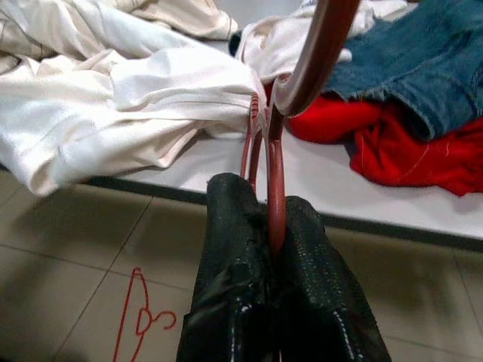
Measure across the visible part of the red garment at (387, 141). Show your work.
True size ≈ 6.5 cm
Opposite edges: (382, 184), (393, 103)
Size in pixels = √((393 − 382)² + (184 − 103)²) = 82 px
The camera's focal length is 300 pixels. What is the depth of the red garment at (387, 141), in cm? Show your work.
Depth = focal length × true size ÷ size in pixels = 300 × 6.5 ÷ 82 = 23.8 cm
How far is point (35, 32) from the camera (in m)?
0.350
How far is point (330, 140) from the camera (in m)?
0.287
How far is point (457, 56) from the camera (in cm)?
24.0
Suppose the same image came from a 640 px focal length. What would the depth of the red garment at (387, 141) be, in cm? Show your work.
Depth = focal length × true size ÷ size in pixels = 640 × 6.5 ÷ 82 = 50.7 cm
